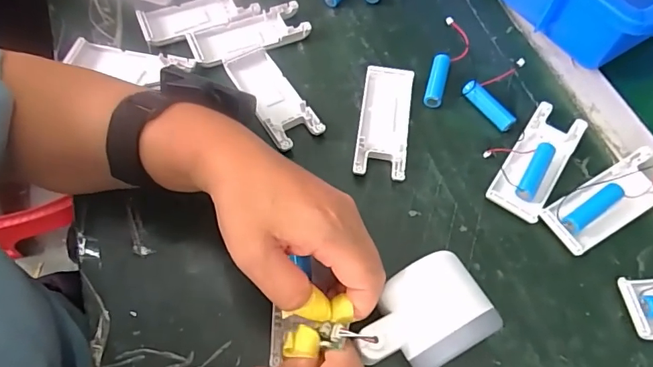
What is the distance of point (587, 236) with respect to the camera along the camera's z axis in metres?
0.34

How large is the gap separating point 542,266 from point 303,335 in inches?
7.14

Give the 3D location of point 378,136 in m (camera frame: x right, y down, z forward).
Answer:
(0.042, -0.038, 0.376)

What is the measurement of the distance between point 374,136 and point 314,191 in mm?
130

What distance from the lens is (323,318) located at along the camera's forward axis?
0.27 metres

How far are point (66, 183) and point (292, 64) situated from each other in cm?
20.5

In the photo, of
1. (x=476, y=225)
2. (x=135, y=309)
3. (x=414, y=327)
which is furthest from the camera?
(x=476, y=225)

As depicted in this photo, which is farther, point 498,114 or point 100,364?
point 498,114

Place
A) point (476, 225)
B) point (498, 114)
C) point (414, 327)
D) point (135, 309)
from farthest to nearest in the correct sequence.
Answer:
point (498, 114) → point (476, 225) → point (135, 309) → point (414, 327)

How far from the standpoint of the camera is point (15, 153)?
31.2 centimetres

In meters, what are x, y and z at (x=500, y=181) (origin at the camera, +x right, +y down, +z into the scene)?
(0.129, -0.002, 0.351)

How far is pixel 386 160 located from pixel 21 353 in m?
0.27

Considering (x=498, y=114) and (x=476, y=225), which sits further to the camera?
(x=498, y=114)

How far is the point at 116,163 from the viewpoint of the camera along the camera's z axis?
29.6 cm

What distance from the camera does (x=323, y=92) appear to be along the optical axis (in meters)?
0.40

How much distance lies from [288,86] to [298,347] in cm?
21.8

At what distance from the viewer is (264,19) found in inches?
16.87

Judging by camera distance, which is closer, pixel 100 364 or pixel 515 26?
pixel 100 364

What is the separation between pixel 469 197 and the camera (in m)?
0.35

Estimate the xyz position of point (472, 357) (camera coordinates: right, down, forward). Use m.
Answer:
(0.095, 0.112, 0.305)

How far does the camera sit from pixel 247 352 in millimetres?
299

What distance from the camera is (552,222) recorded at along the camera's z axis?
0.34m

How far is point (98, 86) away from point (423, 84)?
0.826 ft
